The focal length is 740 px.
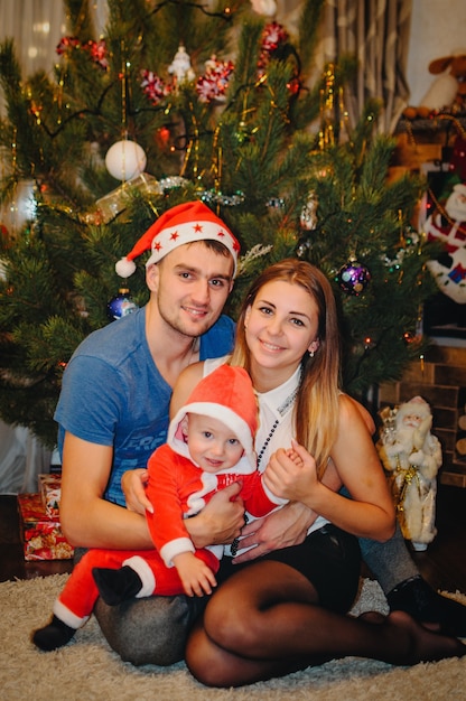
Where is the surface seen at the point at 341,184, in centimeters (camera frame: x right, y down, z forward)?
(35, -53, 238)

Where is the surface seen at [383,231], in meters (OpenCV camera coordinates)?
(0.49, -0.38, 2.38)

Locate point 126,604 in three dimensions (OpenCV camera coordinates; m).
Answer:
(-0.25, 0.58, 1.70)

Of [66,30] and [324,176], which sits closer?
[324,176]

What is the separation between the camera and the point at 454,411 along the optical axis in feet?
11.5

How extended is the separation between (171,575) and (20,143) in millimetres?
1488

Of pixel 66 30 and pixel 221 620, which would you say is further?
pixel 66 30

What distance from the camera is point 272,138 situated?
7.84 ft

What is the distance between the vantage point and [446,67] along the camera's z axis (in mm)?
3748

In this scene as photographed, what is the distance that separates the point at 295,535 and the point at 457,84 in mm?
2697

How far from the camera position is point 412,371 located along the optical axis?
3.66 metres

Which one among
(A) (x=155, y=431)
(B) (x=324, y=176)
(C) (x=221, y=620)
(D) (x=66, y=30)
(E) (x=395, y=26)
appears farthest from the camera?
(E) (x=395, y=26)

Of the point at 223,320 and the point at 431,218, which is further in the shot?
the point at 431,218

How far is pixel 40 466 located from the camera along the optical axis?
3.24 meters

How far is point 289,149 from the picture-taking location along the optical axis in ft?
8.01

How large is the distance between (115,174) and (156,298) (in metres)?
0.76

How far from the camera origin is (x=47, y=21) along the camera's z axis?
3.31 meters

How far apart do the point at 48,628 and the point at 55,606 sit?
2.4 inches

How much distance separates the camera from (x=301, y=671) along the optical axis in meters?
1.73

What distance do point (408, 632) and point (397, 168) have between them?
2486 mm

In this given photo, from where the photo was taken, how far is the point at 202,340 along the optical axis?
6.74ft

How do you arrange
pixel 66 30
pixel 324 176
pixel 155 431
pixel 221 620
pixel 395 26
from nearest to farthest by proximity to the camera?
pixel 221 620 → pixel 155 431 → pixel 324 176 → pixel 66 30 → pixel 395 26

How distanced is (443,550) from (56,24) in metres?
2.76
